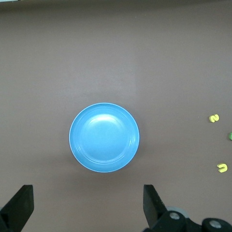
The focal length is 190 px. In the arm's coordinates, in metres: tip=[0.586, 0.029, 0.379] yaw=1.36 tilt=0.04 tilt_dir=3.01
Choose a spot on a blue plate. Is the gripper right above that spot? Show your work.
Blue plate: at (104, 137)
Spot straight below the gripper: (97, 133)
Gap right in the picture ≈ 0.020 m
Gap up in the picture ≈ -0.012 m
Picture right, in the arm's axes = (cos(yaw), sin(yaw)) = (cos(1.36), sin(1.36)) = (0.209, 0.978)
Picture up, in the arm's axes = (-sin(yaw), cos(yaw)) = (-0.978, 0.209)
Move = gap right × picture right + gap up × picture up = 0.020 × (0.209, 0.978) + (-0.012) × (-0.978, 0.209) = (0.016, 0.017) m
Goal = tip + move = (0.586, 0.029) + (0.016, 0.017) = (0.602, 0.046) m
Distance to move = √(0.016² + 0.017²) = 0.023 m
Lined up (within 0.02 m)? 0.023 ≥ 0.02, so no
